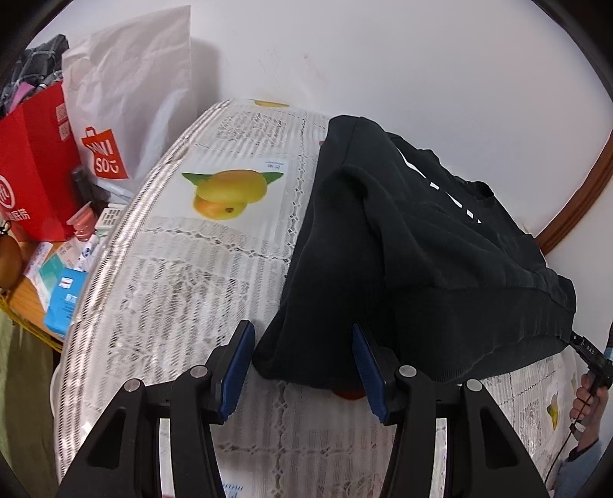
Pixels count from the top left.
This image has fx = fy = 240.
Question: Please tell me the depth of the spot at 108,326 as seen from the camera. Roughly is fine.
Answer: 10 centimetres.

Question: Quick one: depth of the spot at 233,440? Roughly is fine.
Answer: 9 centimetres.

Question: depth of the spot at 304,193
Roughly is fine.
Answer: 20 centimetres.

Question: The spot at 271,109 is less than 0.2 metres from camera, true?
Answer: No.

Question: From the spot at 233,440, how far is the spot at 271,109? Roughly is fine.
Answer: 37 centimetres.

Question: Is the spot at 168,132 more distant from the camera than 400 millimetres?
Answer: No.

